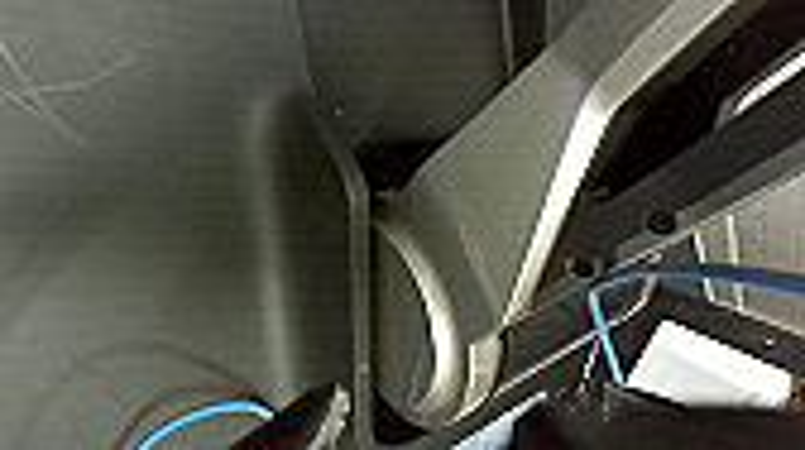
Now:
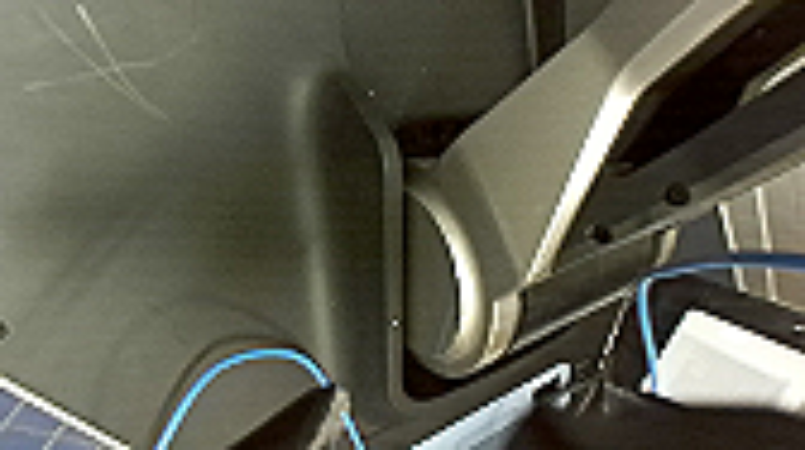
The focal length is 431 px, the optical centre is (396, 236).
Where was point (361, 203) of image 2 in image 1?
[324, 236]
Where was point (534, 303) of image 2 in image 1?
[515, 343]
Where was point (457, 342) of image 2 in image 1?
[433, 391]
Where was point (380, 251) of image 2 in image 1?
[345, 289]
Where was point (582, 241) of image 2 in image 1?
[563, 275]
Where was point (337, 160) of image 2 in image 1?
[297, 188]
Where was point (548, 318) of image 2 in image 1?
[530, 360]
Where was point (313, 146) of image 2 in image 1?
[270, 172]
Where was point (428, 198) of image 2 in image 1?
[396, 234]
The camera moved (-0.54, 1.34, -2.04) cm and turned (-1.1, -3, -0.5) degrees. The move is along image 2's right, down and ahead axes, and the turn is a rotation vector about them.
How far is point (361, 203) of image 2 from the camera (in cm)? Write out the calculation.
In image 1: (324, 236)
Lens distortion: small
Without the rotation = (324, 236) rotated by (1.1, 3, 0.5) degrees = (347, 227)
Disparity in y = 227 - 203 = 24 px
Pixels from centre = 227 - 236 = -9 px
Depth = (focal length * move down - pixels from centre * move ahead) / disparity = (431 * 1.34 - (-9) * (-2.04)) / 24 = (577.54 - 18.36) / 24 = 559.18 / 24 = 23.3 cm
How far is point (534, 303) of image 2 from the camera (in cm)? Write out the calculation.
In image 1: (515, 343)
Lens distortion: small
Without the rotation = (515, 343) rotated by (1.1, 3, 0.5) degrees = (538, 337)
Disparity in y = 337 - 303 = 34 px
Pixels from centre = 337 - 236 = 101 px
Depth = (focal length * move down - pixels from centre * move ahead) / disparity = (431 * 1.34 - 101 * (-2.04)) / 34 = (577.54 - (-206.04)) / 34 = 783.58 / 34 = 23.0 cm
